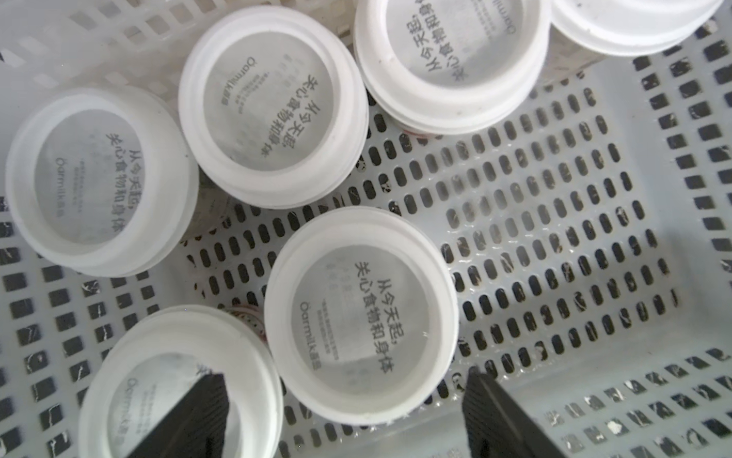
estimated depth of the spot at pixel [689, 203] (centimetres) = 18.6
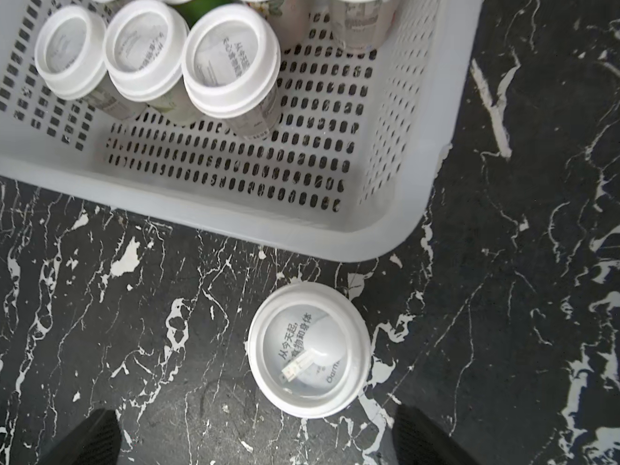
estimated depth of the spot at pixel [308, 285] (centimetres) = 19.2
